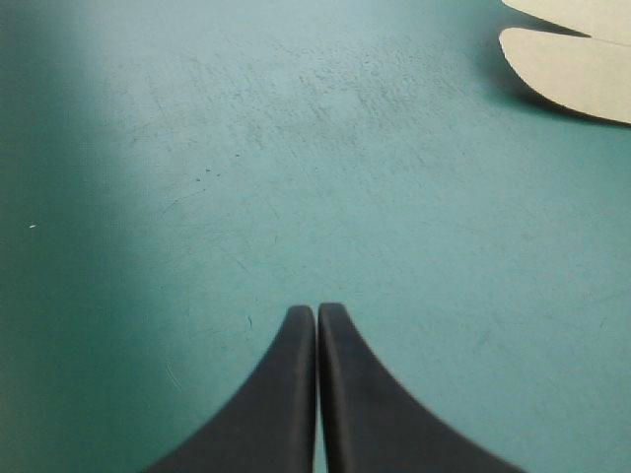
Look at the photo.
Does the point at 357,267 sit beyond the 0.5 metres mark from the camera?
no
Does the point at 92,255 sit beyond the 0.2 metres mark from the camera?
yes
Does the point at 233,211 sit beyond the 0.49 metres mark from the camera?
no
Does the point at 335,98 sit beyond the 1 metre mark from the camera?
no
Does the point at 493,251 sit beyond the 0.15 metres mark from the camera?
yes
